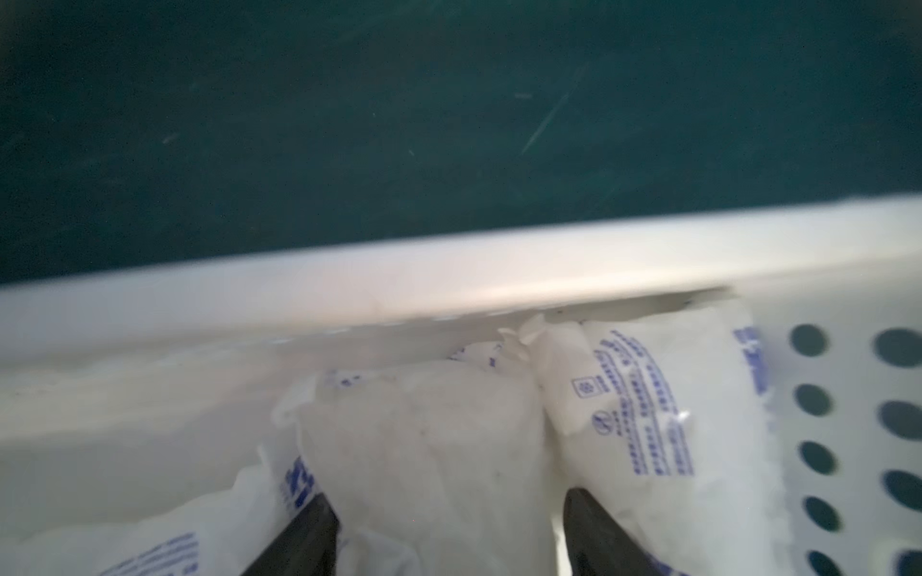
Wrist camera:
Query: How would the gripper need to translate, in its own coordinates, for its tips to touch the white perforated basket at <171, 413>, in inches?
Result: 3.4 inches to the left; 0.7 inches up; 0.5 inches forward.
